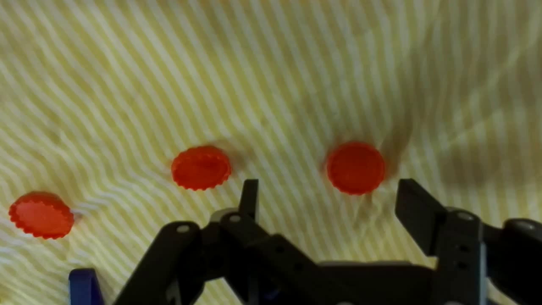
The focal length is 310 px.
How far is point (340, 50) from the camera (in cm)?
14.1
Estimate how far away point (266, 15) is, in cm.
13.4
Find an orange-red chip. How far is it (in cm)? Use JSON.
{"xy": [356, 170], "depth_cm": 16.7}
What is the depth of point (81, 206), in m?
0.18
